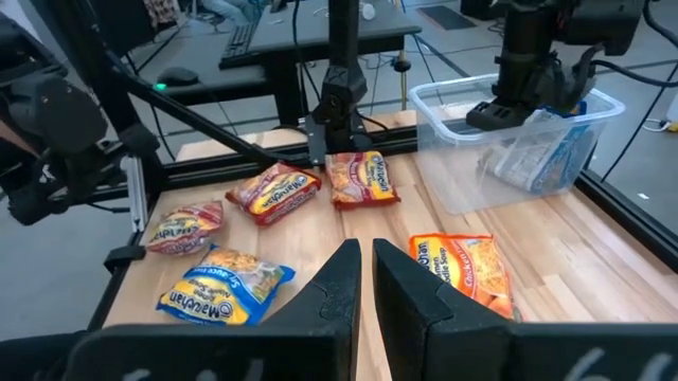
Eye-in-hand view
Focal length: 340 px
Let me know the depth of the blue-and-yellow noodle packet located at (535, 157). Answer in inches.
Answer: Close to 19.9 in.
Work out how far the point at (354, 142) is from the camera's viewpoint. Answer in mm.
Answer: The depth is 672 mm.
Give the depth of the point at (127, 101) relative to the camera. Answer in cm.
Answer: Roughly 55.8 cm from the viewpoint.
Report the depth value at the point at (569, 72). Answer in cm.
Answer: The camera is 42.1 cm from the point at (569, 72).
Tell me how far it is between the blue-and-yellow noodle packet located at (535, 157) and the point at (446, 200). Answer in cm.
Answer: I get 14.2 cm.
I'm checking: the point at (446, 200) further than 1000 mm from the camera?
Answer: Nope.
